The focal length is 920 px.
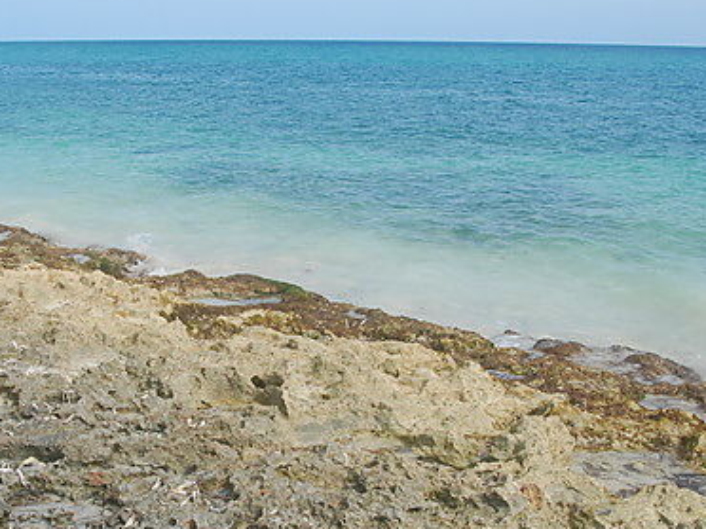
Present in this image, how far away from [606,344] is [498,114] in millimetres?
28140

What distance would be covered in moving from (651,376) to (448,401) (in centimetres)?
308

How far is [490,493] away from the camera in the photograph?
17.1ft

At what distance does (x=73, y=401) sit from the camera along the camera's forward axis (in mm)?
5997

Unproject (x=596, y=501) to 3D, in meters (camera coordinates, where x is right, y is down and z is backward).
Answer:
(1.37, 1.35, -5.32)

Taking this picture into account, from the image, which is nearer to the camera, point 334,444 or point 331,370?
point 334,444

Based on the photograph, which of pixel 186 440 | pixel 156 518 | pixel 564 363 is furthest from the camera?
pixel 564 363

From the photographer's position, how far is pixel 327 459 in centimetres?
552

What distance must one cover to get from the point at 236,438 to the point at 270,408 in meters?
0.58

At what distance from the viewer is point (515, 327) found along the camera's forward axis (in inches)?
415

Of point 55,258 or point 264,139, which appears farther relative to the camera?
point 264,139

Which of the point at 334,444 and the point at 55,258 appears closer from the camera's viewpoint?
the point at 334,444

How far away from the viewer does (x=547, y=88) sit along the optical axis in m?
57.3

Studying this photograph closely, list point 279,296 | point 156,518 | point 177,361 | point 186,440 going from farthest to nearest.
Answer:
1. point 279,296
2. point 177,361
3. point 186,440
4. point 156,518

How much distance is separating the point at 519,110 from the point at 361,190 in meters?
22.1

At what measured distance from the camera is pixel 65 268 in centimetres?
1126

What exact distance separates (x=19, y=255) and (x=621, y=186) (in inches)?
503

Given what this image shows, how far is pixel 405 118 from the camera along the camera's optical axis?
1381 inches

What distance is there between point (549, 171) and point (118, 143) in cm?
1197

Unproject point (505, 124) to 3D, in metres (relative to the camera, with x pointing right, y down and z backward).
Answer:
(5.21, -4.81, -33.15)

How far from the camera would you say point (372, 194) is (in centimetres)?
1848

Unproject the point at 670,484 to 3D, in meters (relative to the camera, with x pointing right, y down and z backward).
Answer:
(1.93, 1.35, -5.78)

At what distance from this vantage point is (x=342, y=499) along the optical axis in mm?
5065
